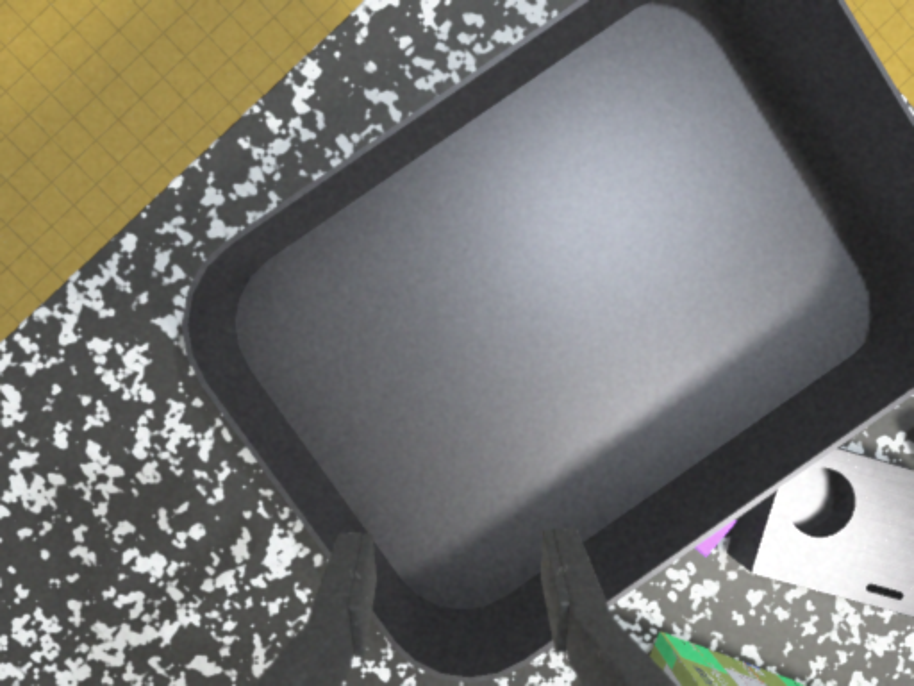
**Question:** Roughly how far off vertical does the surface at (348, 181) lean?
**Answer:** Approximately 0 degrees.

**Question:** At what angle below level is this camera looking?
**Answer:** Approximately 86 degrees.

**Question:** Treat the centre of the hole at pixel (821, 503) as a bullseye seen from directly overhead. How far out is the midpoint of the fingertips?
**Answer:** Approximately 22.1 centimeters.

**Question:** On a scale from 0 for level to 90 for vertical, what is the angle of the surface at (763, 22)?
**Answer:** Approximately 90 degrees.

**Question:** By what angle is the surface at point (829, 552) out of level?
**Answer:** Approximately 0 degrees.

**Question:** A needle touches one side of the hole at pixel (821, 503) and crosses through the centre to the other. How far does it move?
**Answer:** Approximately 4.1 centimeters.

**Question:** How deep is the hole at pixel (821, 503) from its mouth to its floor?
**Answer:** Approximately 1.4 centimeters.

